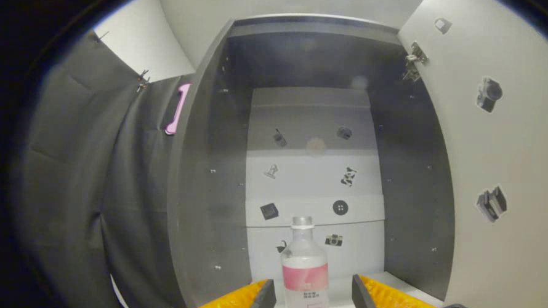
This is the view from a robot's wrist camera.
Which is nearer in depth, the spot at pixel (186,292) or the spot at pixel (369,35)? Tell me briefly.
The spot at pixel (186,292), by the look of it.
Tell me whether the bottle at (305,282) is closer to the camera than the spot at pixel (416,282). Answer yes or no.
Yes
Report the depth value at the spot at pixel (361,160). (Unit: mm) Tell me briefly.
Estimated at 506mm.
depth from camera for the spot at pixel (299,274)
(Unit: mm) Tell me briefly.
About 191mm.
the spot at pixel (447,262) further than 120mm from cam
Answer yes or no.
Yes
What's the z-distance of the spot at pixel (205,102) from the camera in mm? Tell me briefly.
About 282mm from the camera.
